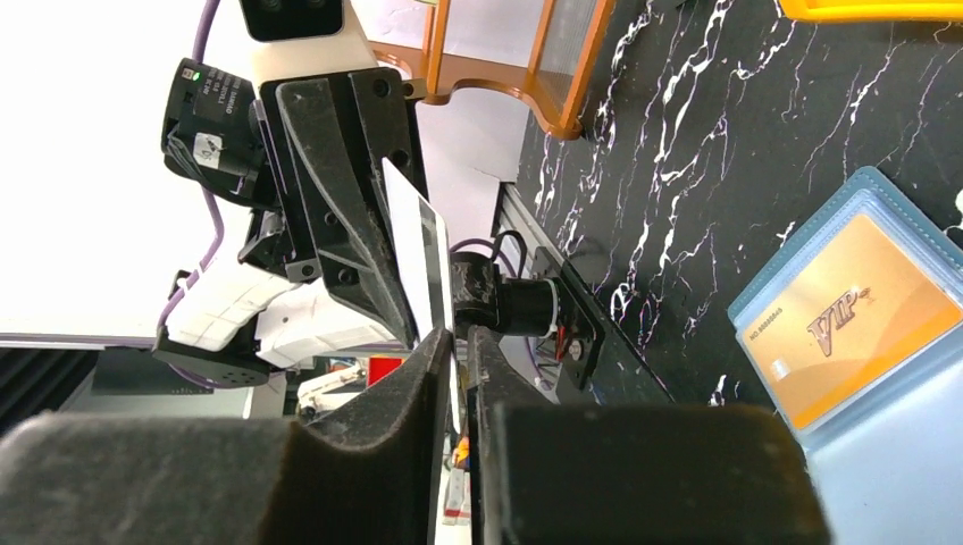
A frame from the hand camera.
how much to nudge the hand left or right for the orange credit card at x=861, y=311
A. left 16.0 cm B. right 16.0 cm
B. right 16.0 cm
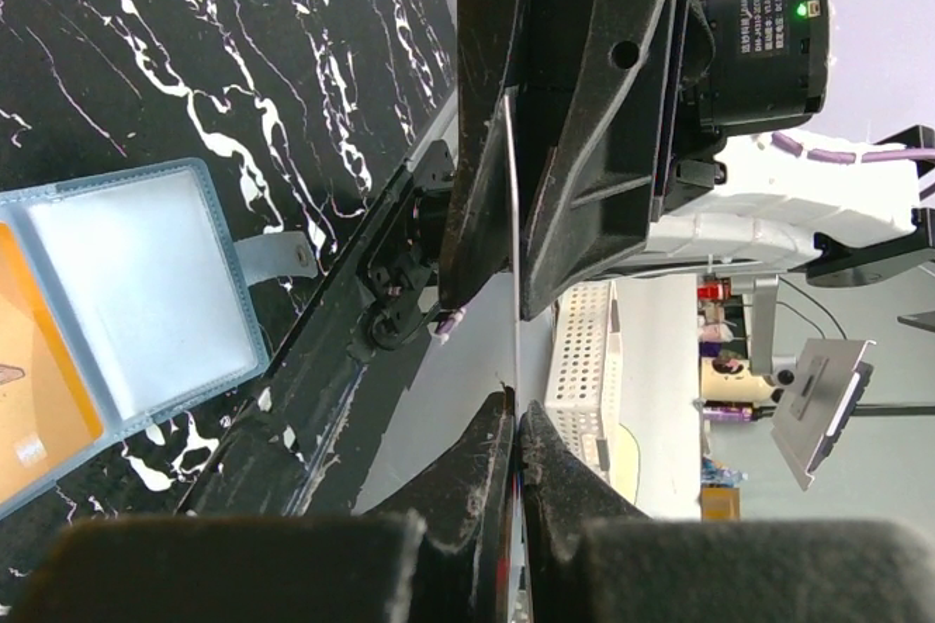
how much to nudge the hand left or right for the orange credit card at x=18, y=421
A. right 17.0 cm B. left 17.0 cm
B. left 17.0 cm
